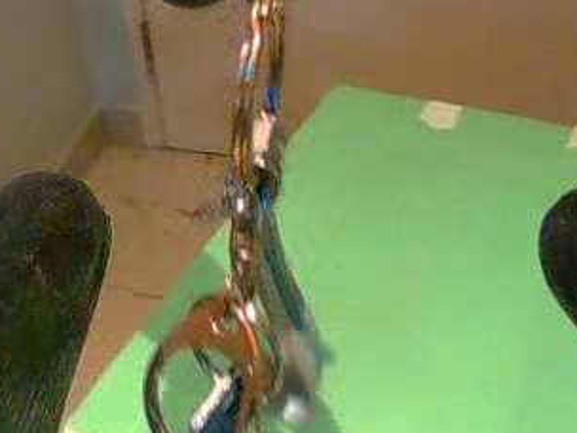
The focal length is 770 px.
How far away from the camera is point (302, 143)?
63.5 centimetres

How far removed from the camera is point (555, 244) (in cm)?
9.9

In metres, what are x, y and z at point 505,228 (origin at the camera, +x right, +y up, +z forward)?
(0.154, -0.008, 0.546)

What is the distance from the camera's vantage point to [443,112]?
0.675m

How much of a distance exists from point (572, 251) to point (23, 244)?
0.065 meters

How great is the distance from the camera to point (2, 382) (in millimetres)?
72

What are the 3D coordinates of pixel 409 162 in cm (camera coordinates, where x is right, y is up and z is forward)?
(9.6, 4.4, 61.2)

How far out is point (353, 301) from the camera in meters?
0.486

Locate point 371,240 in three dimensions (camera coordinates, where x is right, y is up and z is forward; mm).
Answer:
(57, -16, 534)

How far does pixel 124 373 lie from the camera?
1.445 ft

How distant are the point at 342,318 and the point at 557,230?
0.380 metres

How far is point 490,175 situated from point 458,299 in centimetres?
14.8

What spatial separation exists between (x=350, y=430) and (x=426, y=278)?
13.0 centimetres

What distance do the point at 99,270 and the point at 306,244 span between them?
0.434 m

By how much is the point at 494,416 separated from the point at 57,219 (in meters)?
0.375

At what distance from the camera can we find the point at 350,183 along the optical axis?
59.0 cm

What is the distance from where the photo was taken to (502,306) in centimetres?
48.3

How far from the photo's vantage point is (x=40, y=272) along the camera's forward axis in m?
0.078
